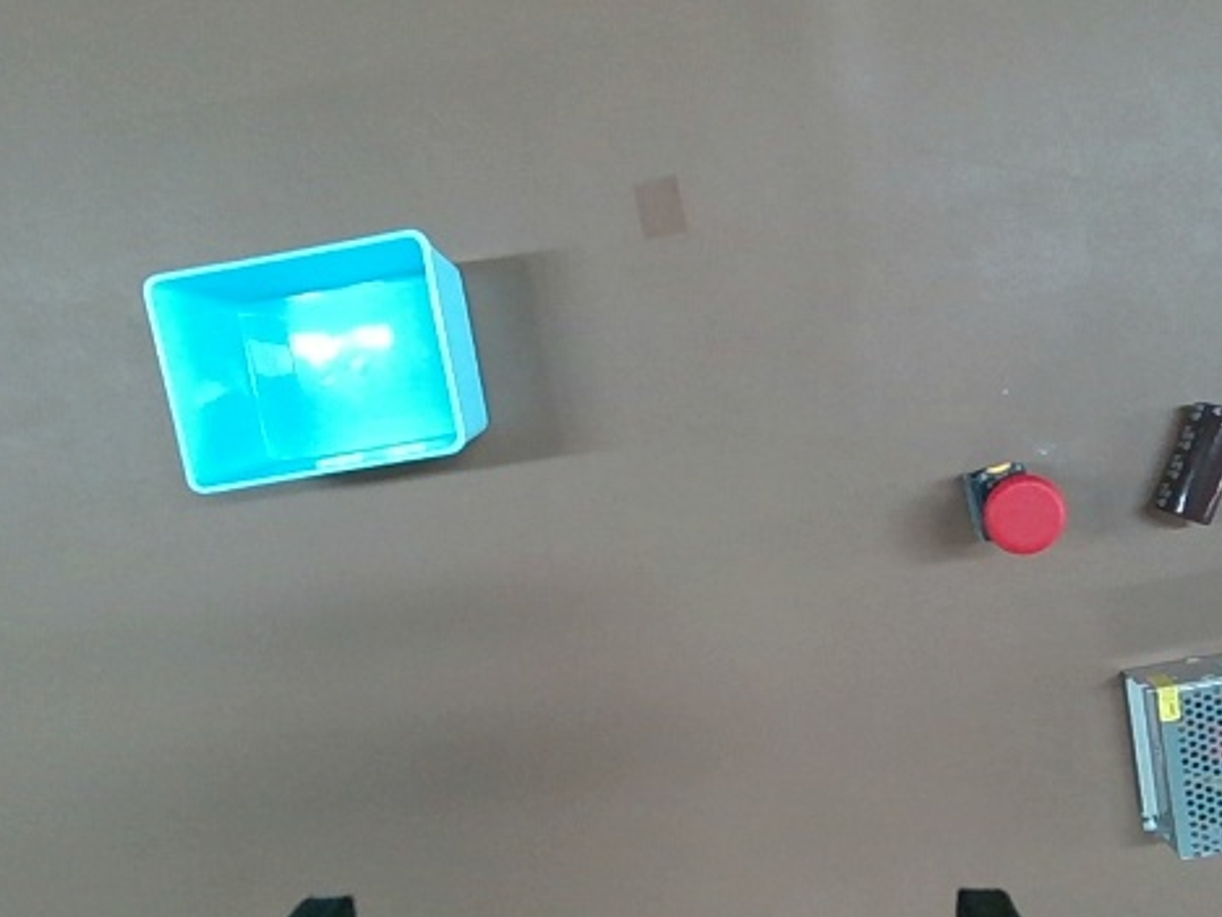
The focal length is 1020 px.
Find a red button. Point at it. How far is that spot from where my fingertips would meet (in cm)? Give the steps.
Where the fingertips would meet: at (662, 916), depth ≈ 16.4 cm
Red button: at (1022, 508), depth ≈ 48.1 cm
Forward = object depth - fingertip depth = 48.1 - 16.4 = 31.7 cm
Right of the fingertips ≈ 15.1 cm
Down from the fingertips ≈ -7.4 cm
Distance = √(forward² + right² + down²) = √(31.7² + 15.1² + (-7.4)²) = 35.9 cm
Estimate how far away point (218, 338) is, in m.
0.533
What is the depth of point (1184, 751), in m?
0.538
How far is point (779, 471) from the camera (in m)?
0.559
